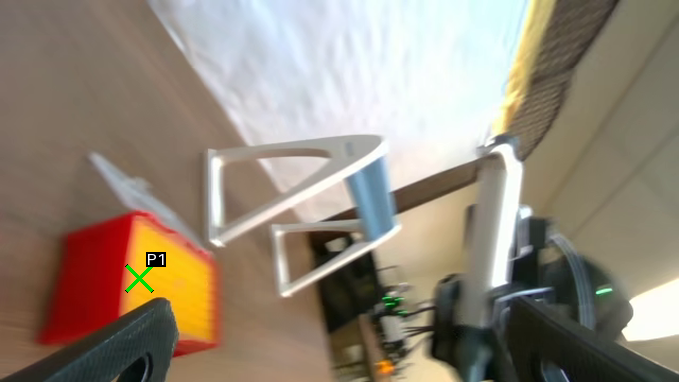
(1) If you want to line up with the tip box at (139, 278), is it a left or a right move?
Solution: Left.
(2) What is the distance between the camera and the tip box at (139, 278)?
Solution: 0.238 metres.
